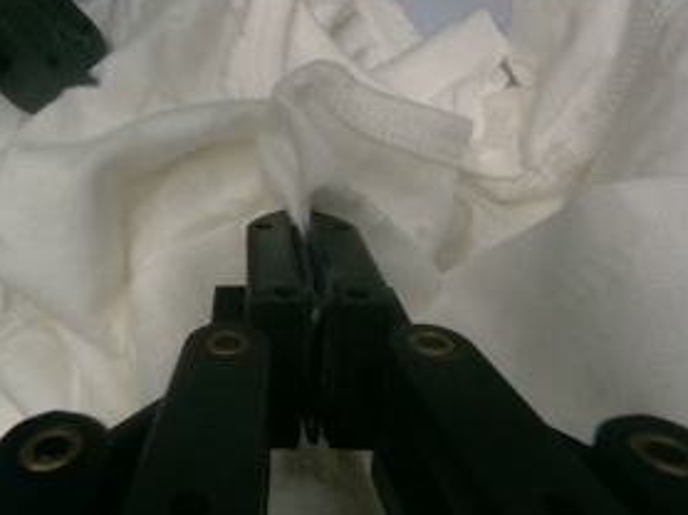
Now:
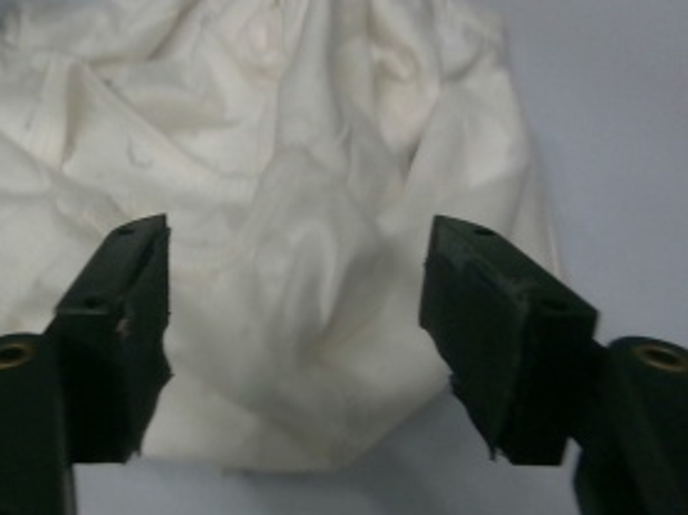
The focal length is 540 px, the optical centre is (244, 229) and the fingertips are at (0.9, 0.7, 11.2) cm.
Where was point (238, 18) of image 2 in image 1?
[438, 75]
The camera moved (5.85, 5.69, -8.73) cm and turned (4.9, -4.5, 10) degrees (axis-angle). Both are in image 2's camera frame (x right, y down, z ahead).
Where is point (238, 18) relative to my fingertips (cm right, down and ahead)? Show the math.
In image 1: (438, 75)
Lens distortion: small
Without the rotation = (438, 75) rotated by (-4.9, 4.5, -10) degrees = (456, 85)
Disparity in x = 456 - 238 = 218 px
Pixels from centre = 456 - 244 = 212 px
Depth = (focal length * move right - pixels from centre * move ahead) / disparity = (540 * 5.85 - 212 * (-8.73)) / 218 = (3159 - (-1850.76)) / 218 = 5009.76 / 218 = 23.0 cm
Right of the camera = (x - centre x) * depth / focal length = (238 - 244) * 23.0 / 540 = -0.3 cm
Down from the camera = (y - centre y) * depth / focal length = (18 - 229) * 23.0 / 540 = -9.0 cm
Offset = (right, down, depth) - fingertips = (-0.3, -9.0, 23.0) - (0.9, 0.7, 11.2) = (-1.2, -9.7, 11.8) cm
Between the fingers? no
